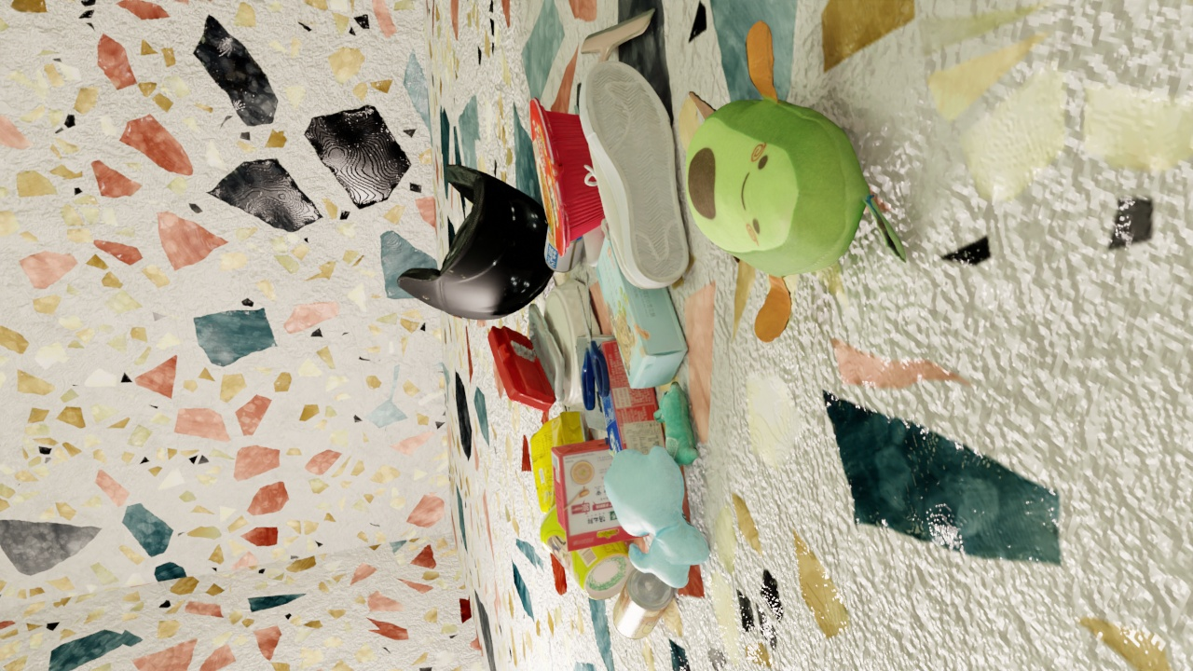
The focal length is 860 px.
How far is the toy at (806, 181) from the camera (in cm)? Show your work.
Opposite edges: (755, 23), (770, 340)
Real size ≈ 23.1 cm
Apparent size = √((770 − 755)² + (340 − 23)²) = 317 px
Depth = focal length × real size ÷ apparent size = 860 × 23.1 ÷ 317 = 62.7 cm
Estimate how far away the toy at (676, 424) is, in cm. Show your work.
Opposite edges: (670, 383), (687, 465)
Real size ≈ 9.1 cm
Apparent size = √((687 − 670)² + (465 − 383)²) = 84 px
Depth = focal length × real size ÷ apparent size = 860 × 9.1 ÷ 84 = 93.2 cm
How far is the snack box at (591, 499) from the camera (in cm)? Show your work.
Opposite edges: (574, 443), (602, 545)
Real size ≈ 13.4 cm
Apparent size = √((602 − 574)² + (545 − 443)²) = 106 px
Depth = focal length × real size ÷ apparent size = 860 × 13.4 ÷ 106 = 108.7 cm
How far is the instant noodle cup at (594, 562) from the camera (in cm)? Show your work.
Opposite edges: (540, 527), (632, 569)
Real size ≈ 14.3 cm
Apparent size = √((632 − 540)² + (569 − 527)²) = 101 px
Depth = focal length × real size ÷ apparent size = 860 × 14.3 ÷ 101 = 121.8 cm
